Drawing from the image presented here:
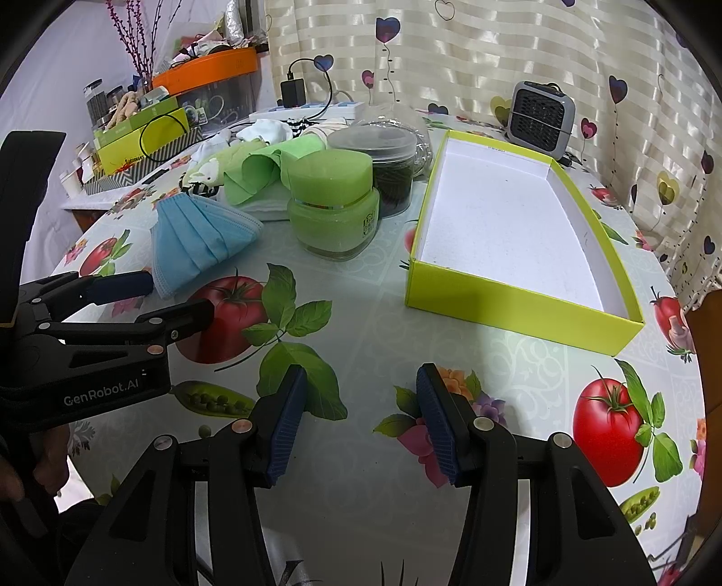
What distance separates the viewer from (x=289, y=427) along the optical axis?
8.7 centimetres

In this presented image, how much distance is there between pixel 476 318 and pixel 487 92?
57.1cm

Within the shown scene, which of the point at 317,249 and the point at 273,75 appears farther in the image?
the point at 273,75

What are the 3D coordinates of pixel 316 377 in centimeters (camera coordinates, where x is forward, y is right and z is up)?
(13.0, -2.1, -3.6)

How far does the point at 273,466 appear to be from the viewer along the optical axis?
66 millimetres

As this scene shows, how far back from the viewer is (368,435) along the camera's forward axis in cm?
11.1

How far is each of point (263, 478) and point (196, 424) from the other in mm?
76

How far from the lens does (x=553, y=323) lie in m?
0.122

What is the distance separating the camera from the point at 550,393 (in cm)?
11.5

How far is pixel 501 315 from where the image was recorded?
0.133 meters

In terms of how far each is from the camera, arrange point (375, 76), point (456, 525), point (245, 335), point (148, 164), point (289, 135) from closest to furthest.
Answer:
1. point (456, 525)
2. point (245, 335)
3. point (289, 135)
4. point (148, 164)
5. point (375, 76)

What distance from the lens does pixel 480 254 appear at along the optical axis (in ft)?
0.597

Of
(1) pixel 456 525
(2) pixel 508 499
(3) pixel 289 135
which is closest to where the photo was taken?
(2) pixel 508 499

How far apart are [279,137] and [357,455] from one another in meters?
0.352

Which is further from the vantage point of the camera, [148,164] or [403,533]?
[148,164]

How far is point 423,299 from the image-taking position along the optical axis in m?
0.145

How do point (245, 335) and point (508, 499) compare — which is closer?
point (508, 499)

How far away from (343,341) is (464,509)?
0.101 m

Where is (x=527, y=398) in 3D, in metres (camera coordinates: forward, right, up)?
(0.115, 0.084, -0.048)

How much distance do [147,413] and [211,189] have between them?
0.199 meters

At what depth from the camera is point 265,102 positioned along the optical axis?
0.606 metres

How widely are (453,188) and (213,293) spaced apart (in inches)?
9.02

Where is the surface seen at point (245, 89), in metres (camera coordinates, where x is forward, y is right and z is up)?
(0.547, -0.312, 0.588)
